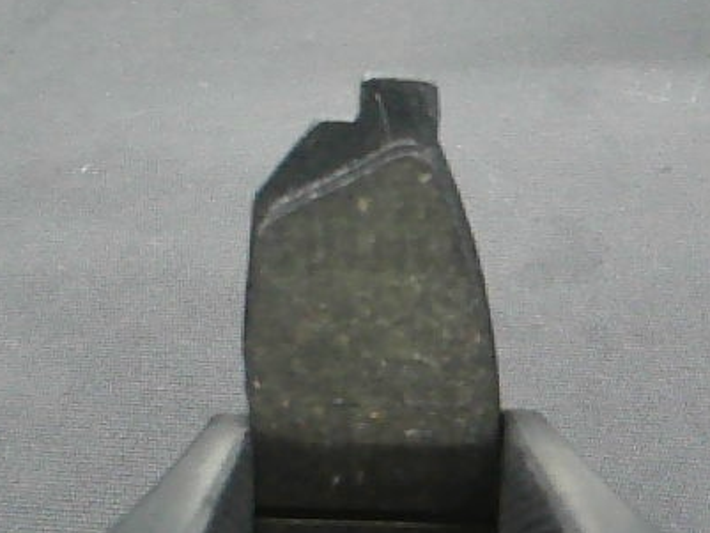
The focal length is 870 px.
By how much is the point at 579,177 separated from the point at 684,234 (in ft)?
0.248

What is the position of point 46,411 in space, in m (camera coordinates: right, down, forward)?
(-0.149, 0.070, 0.429)

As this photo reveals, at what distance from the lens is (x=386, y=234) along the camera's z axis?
0.389ft

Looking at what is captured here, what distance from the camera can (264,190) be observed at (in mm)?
122

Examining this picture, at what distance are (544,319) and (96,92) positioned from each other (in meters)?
0.397

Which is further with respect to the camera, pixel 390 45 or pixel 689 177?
pixel 390 45

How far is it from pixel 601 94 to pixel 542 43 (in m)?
0.085

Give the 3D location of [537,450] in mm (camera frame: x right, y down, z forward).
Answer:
(22, 22, 104)

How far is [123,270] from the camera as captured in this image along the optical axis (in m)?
0.503

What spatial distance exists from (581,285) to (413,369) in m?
0.357

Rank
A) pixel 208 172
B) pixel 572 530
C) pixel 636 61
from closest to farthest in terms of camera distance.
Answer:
1. pixel 572 530
2. pixel 208 172
3. pixel 636 61

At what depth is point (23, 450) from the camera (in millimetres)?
412

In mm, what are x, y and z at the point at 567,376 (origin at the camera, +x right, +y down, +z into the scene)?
(100, 52, 412)

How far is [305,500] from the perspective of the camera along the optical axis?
0.121 meters

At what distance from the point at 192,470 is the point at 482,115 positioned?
0.521 meters

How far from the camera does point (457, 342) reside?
11.8 cm

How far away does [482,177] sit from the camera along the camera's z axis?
539 mm

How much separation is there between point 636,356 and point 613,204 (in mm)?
121

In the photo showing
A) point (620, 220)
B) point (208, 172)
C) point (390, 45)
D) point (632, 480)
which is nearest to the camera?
point (632, 480)

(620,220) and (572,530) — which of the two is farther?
(620,220)

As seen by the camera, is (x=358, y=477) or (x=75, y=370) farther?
(x=75, y=370)

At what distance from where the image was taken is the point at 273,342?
11.9cm

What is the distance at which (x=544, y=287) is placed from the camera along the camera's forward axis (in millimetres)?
459
